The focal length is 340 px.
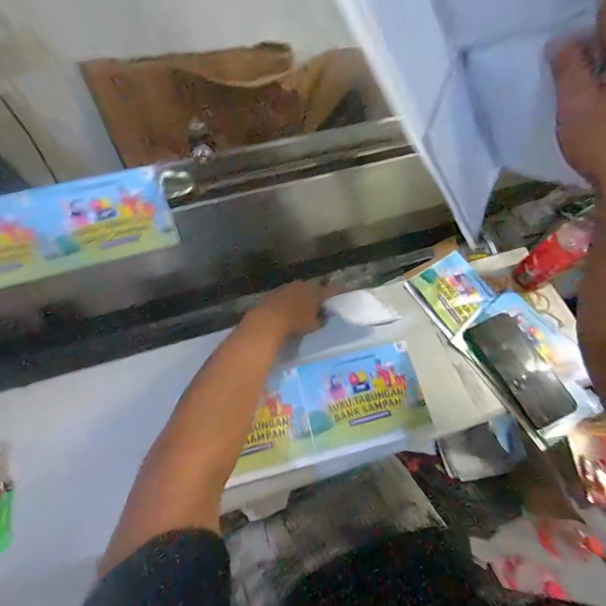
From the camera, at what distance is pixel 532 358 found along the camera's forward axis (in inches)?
20.01

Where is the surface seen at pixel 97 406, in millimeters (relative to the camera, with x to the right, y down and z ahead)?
(-339, 171, 560)

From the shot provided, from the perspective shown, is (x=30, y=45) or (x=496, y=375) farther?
(x=30, y=45)

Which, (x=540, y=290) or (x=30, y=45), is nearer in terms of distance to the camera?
(x=540, y=290)

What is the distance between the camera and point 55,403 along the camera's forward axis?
1.696ft

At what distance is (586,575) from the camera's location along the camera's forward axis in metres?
0.745

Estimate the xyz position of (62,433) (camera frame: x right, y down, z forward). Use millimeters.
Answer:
(-365, 198, 515)

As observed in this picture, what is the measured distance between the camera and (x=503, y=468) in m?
0.859

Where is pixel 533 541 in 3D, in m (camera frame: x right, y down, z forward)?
(0.554, 0.573, 0.815)

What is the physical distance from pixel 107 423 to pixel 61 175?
2.311 ft

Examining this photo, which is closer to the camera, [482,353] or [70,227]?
[70,227]

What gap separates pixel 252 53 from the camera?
802 millimetres

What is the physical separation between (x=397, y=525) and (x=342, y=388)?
9.23 inches

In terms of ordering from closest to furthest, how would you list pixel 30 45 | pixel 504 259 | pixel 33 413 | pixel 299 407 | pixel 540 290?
pixel 299 407, pixel 33 413, pixel 540 290, pixel 504 259, pixel 30 45

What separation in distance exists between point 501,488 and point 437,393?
56.0cm

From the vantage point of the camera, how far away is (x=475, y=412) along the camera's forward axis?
0.497m

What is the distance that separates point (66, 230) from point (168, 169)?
0.158 m

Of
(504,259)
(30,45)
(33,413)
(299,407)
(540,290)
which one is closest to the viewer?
(299,407)

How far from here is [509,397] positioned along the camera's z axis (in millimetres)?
495

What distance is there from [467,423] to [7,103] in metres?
1.108

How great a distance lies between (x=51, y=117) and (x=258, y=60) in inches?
20.44

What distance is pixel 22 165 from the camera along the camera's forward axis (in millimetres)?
815

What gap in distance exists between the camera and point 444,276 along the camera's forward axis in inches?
22.39
